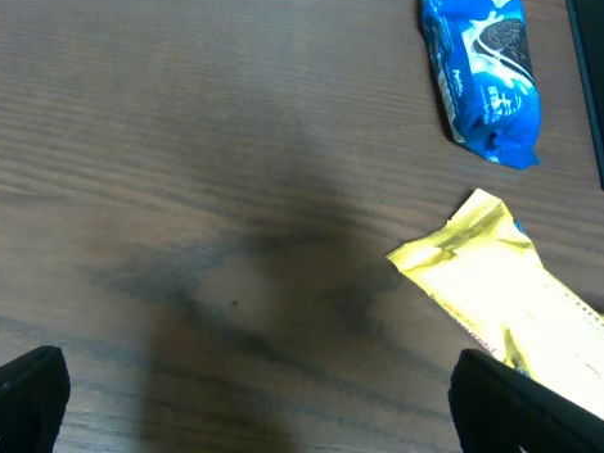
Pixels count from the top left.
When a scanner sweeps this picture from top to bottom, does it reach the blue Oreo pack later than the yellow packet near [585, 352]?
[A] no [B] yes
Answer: A
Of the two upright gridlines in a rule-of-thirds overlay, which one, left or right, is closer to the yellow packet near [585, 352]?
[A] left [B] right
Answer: B
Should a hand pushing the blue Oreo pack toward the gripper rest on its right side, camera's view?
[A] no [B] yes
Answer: B
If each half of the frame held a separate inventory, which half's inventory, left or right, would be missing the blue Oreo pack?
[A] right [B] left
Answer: B
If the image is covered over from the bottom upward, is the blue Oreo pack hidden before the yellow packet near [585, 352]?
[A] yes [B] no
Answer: B
